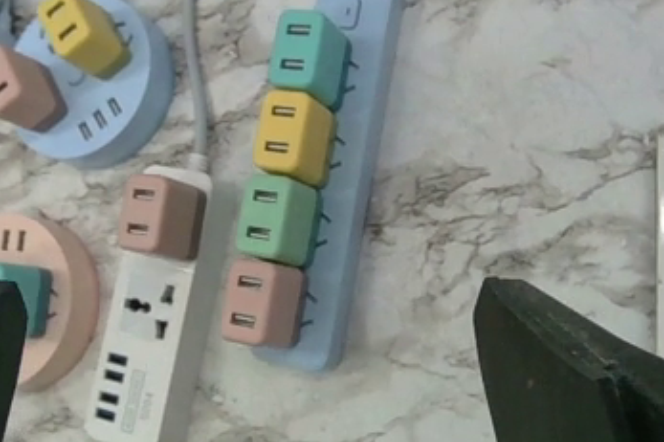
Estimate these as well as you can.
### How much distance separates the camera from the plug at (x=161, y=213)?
420 millimeters

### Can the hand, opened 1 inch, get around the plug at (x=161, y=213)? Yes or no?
No

